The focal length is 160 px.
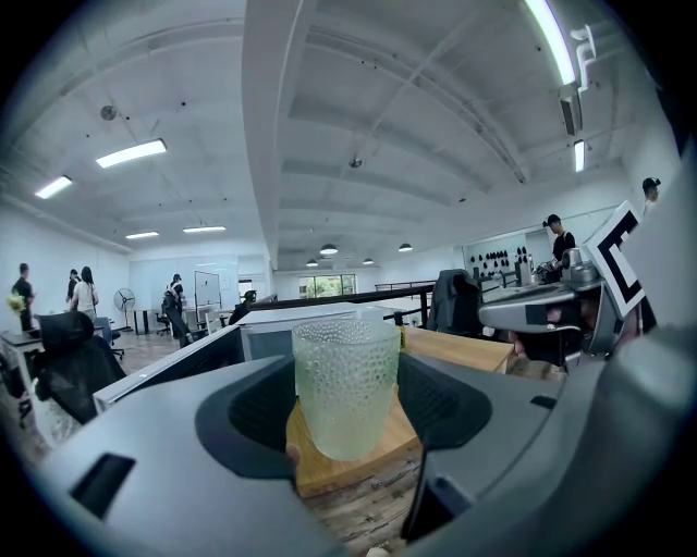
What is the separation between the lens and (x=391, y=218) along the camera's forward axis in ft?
19.33

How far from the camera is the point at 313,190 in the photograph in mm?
4115

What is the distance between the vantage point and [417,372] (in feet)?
0.24

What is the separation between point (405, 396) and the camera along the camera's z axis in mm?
80

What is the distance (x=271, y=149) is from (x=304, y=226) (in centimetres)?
485.4

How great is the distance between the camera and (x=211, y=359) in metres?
0.24

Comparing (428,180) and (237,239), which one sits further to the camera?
(237,239)

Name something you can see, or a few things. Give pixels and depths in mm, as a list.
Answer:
- cup (346, 384): 74 mm

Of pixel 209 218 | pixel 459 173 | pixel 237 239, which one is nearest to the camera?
pixel 459 173

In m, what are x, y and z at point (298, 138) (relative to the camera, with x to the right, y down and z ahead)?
(-0.888, -2.548, 2.433)

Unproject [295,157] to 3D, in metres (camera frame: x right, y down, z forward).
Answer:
(-1.072, -2.498, 2.896)

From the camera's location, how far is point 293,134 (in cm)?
231.1

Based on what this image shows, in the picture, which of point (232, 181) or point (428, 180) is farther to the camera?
point (428, 180)

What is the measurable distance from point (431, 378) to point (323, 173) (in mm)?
4288

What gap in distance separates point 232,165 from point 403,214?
552.6 cm

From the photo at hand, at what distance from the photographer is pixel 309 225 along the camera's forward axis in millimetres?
5757

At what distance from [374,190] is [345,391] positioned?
5060 millimetres

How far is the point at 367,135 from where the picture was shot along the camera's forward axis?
2.45m
